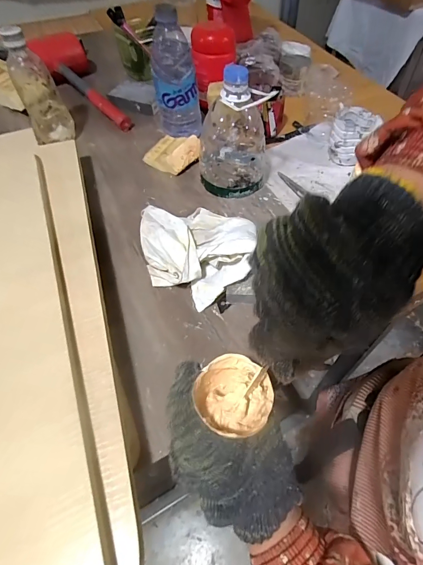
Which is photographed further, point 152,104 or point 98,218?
point 152,104

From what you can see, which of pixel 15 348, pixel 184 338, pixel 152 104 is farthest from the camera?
pixel 152 104

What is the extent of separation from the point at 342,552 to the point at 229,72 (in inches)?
18.69

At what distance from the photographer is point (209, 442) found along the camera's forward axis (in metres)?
0.216

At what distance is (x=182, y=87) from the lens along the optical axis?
49.5cm

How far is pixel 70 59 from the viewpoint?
686mm

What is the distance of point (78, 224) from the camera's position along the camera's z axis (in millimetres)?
422

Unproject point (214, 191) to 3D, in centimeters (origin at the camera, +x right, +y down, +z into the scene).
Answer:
(0.9, -14.4, 50.0)

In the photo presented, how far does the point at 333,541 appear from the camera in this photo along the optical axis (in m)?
0.242

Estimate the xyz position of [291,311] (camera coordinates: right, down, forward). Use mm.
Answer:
(41, 13, 158)

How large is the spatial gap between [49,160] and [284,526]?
0.513 meters

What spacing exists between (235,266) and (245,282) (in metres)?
0.022

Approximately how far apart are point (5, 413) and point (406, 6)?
1382 millimetres

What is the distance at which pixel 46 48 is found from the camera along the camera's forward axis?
0.658m

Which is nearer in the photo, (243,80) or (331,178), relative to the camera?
(243,80)

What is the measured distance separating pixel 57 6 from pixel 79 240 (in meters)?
0.920

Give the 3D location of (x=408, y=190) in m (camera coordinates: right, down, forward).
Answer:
(0.101, -0.048, 0.152)

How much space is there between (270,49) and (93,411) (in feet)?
2.410

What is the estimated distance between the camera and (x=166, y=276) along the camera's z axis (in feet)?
1.314

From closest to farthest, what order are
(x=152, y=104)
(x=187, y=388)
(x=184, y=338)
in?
(x=187, y=388), (x=184, y=338), (x=152, y=104)

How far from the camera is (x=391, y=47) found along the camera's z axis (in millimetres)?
1011

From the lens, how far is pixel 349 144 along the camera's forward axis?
504mm

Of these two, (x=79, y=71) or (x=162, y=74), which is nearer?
(x=162, y=74)
